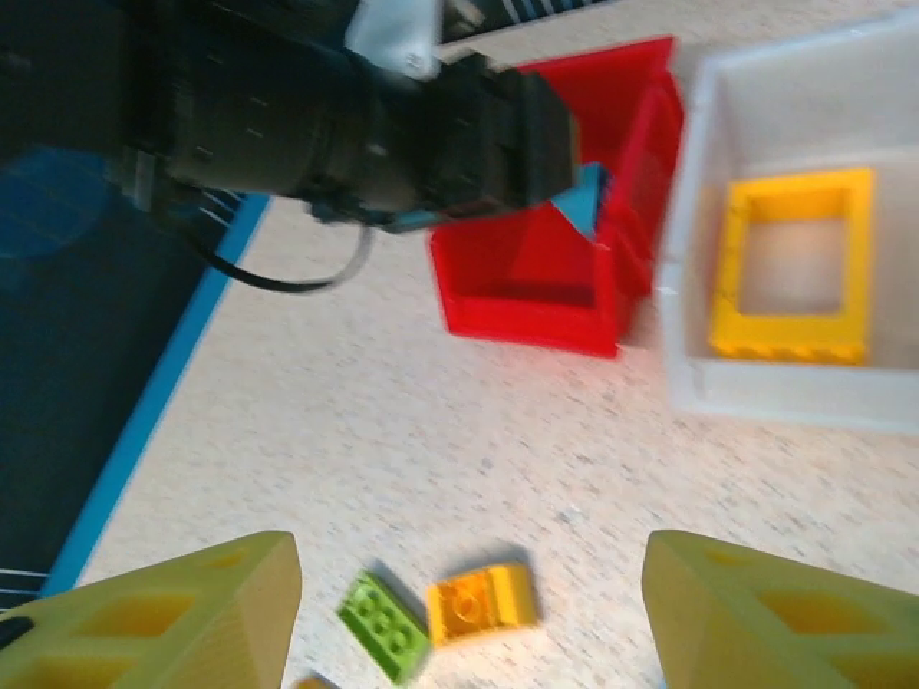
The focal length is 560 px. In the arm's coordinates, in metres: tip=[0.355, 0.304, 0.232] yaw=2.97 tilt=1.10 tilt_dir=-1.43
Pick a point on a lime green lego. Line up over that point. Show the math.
Lime green lego: at (388, 630)
Spot straight below the gripper: (716, 642)
Gap right in the image ≈ -0.176 m
Gap up in the image ≈ 0.012 m
Image right, in the arm's axes = (cos(yaw), sin(yaw)) = (cos(2.97), sin(2.97)) = (-0.985, 0.171)
Image up, in the arm's axes = (-sin(yaw), cos(yaw)) = (-0.171, -0.985)
Move = gap right · image right + gap up · image up = -0.176 · (-0.985, 0.171) + 0.012 · (-0.171, -0.985) = (0.171, -0.042) m
Goal = tip + move = (0.355, 0.304) + (0.171, -0.042) = (0.526, 0.262) m
Distance to move = √(0.171² + (-0.042)²) = 0.176 m
Already lined up (within 0.02 m)? 0.176 ≥ 0.02, so no
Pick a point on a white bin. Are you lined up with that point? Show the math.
White bin: at (827, 101)
Spot straight below the gripper: (716, 642)
Gap right in the image ≈ 0.119 m
Gap up in the image ≈ 0.240 m
Image right, in the arm's axes = (cos(yaw), sin(yaw)) = (cos(2.97), sin(2.97)) = (-0.985, 0.171)
Image up, in the arm's axes = (-sin(yaw), cos(yaw)) = (-0.171, -0.985)
Move = gap right · image right + gap up · image up = 0.119 · (-0.985, 0.171) + 0.240 · (-0.171, -0.985) = (-0.158, -0.216) m
Goal = tip + move = (0.355, 0.304) + (-0.158, -0.216) = (0.197, 0.088) m
Distance to move = √((-0.158)² + (-0.216)²) = 0.268 m
Lined up (within 0.02 m)? 0.268 ≥ 0.02, so no
